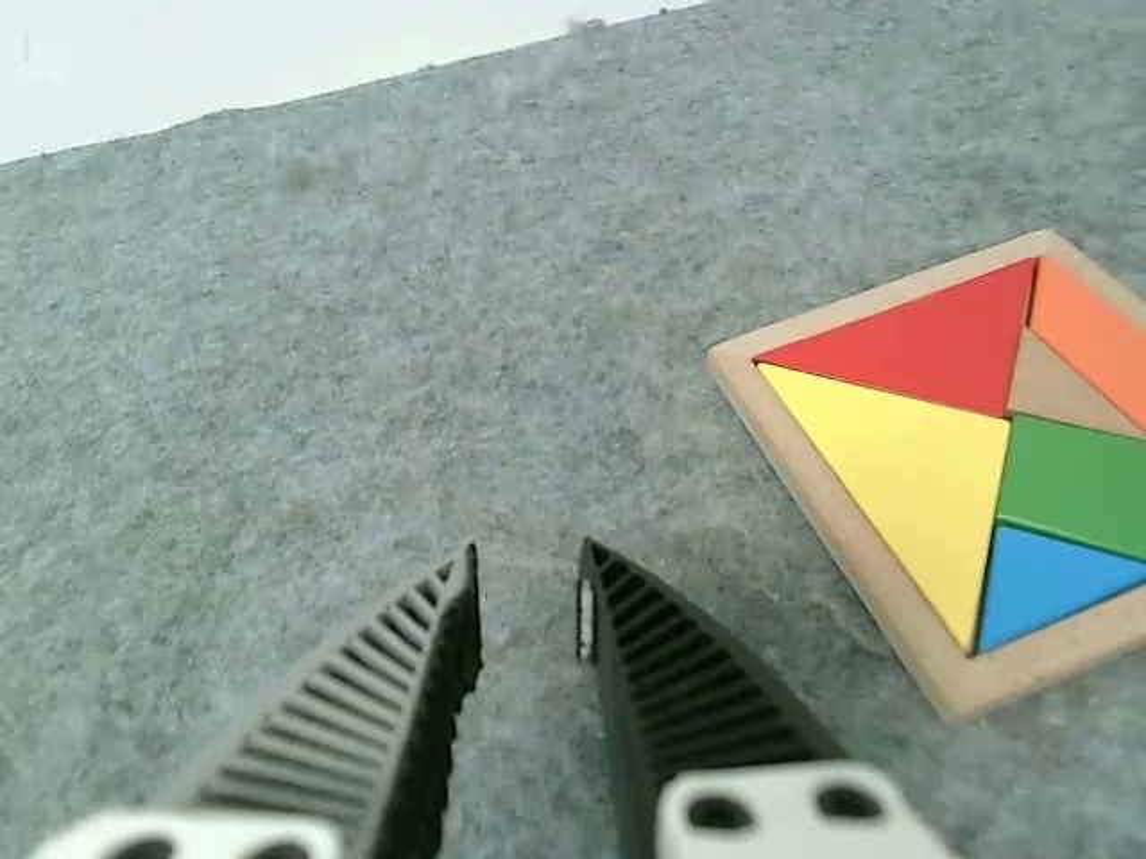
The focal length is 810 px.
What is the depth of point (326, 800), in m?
0.077
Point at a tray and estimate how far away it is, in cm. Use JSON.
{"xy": [842, 537], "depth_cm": 18.9}
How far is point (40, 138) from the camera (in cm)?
35.4
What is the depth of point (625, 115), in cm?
29.4
